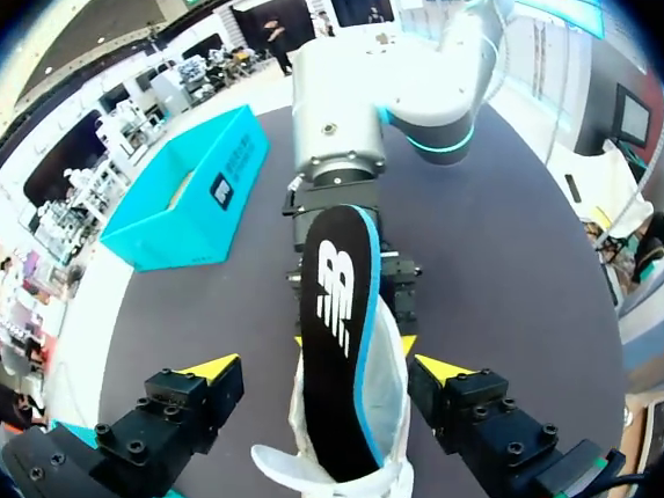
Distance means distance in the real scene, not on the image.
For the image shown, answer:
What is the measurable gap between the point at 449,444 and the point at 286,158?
1.884 ft

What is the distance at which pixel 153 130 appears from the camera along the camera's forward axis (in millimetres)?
4354

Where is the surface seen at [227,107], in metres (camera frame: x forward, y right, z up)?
(3.625, -1.856, 2.612)

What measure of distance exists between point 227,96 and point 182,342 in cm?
566.4

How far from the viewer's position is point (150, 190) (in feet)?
1.657

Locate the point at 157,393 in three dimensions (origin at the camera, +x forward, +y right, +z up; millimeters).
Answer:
(56, -59, -48)

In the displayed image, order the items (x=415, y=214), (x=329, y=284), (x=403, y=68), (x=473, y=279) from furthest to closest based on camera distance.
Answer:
(x=415, y=214) → (x=473, y=279) → (x=403, y=68) → (x=329, y=284)

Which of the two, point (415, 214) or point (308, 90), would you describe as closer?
point (308, 90)

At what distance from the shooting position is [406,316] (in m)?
0.214

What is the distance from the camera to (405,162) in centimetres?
43.3

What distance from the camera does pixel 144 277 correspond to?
0.440 m

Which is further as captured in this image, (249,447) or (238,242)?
(238,242)

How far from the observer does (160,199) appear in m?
0.543

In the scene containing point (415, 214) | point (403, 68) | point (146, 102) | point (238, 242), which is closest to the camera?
point (403, 68)

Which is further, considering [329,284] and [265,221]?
[265,221]

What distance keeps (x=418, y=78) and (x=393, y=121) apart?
59 millimetres

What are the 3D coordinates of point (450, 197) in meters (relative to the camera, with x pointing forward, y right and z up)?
(0.360, 0.191, 0.086)

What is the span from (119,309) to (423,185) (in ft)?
2.304

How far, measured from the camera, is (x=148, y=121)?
4.313m

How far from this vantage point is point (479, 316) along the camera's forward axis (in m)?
0.247

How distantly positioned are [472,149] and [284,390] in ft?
1.764

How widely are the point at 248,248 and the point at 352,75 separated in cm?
30.7

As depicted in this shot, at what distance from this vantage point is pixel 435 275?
293 millimetres
